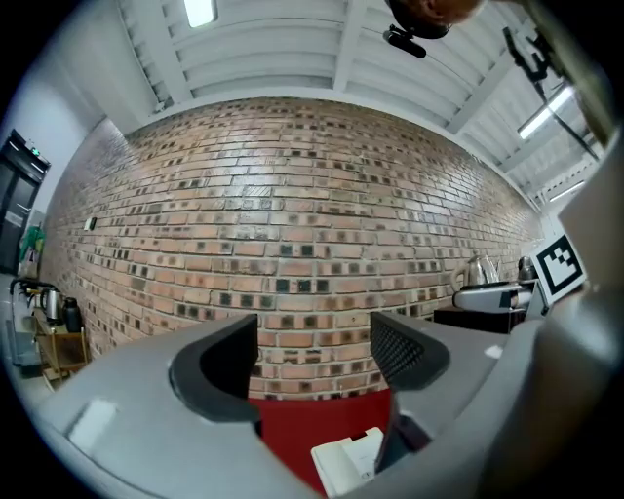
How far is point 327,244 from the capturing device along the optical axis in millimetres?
579

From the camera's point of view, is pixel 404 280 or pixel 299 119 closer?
pixel 404 280

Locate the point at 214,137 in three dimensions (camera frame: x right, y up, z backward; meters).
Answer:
(-0.621, 0.698, -0.695)

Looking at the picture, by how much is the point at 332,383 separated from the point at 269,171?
95.1cm

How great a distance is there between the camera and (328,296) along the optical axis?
52.3 cm

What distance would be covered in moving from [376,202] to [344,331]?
599mm

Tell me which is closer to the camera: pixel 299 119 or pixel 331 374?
pixel 331 374

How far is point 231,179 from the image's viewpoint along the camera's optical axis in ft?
2.020

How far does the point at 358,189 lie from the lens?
0.680 m

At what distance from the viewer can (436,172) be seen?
86.5 centimetres

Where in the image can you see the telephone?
(350,462)

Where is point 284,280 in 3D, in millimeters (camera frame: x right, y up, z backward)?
(-106, -117, -522)

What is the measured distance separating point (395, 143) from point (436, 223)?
66.5 cm

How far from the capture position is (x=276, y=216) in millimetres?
587

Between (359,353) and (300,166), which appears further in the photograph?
(300,166)

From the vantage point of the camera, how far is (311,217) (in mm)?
603

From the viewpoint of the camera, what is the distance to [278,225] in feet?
1.895

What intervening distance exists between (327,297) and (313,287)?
0.210 feet
